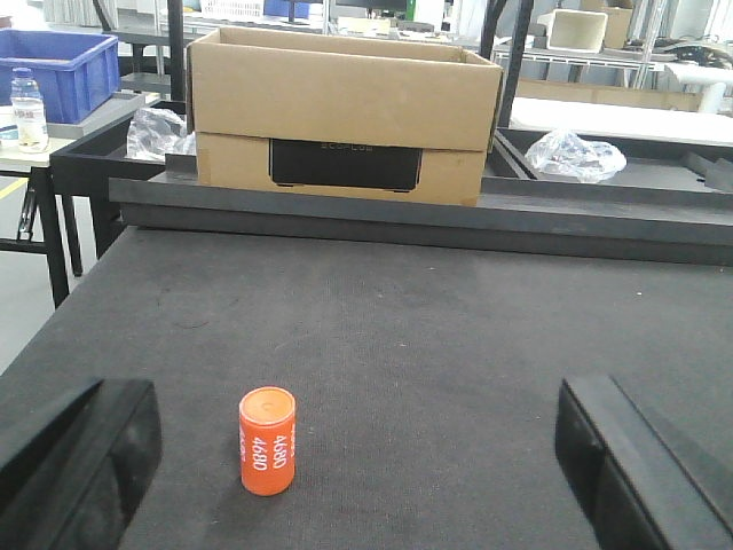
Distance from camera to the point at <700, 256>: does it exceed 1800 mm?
Nope
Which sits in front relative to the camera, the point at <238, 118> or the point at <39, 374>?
The point at <39, 374>
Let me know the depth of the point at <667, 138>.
1984 mm
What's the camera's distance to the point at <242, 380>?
609 mm
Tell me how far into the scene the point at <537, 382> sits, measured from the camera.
652 mm
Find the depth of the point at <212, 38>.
902 mm
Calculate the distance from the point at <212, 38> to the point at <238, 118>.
156 mm
